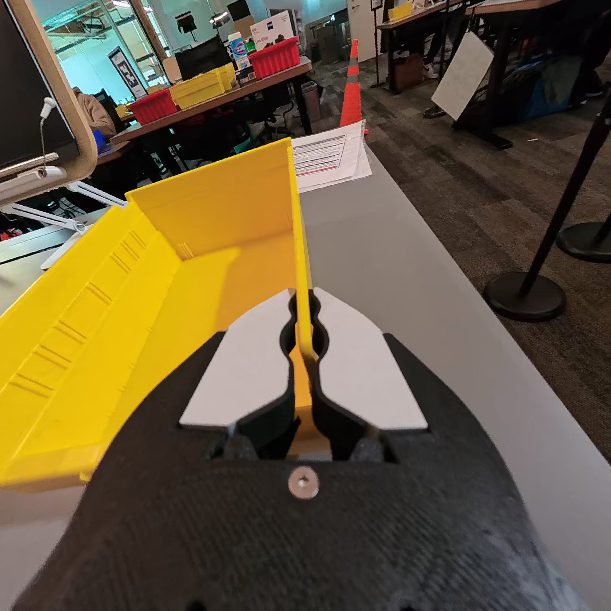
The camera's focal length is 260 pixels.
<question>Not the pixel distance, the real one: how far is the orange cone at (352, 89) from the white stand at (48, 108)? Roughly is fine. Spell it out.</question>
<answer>Two thousand eight hundred ninety-eight millimetres</answer>
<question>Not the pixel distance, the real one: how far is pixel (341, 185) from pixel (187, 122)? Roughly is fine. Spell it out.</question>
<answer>One thousand seven hundred seventy-two millimetres</answer>
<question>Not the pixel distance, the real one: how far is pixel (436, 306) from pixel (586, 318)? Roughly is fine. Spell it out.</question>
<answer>One thousand eighty-five millimetres</answer>
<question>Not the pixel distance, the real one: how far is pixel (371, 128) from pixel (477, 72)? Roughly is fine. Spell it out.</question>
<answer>One thousand one hundred fifty-eight millimetres</answer>
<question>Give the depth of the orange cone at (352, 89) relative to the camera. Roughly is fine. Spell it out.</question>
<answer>Two thousand four hundred fifty-one millimetres</answer>
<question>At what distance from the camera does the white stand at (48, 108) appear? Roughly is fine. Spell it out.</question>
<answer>Three hundred thirty millimetres</answer>
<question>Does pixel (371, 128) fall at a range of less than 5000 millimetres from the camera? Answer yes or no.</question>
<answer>Yes</answer>
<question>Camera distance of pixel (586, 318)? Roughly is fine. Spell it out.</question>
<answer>Eight hundred seventy-eight millimetres</answer>
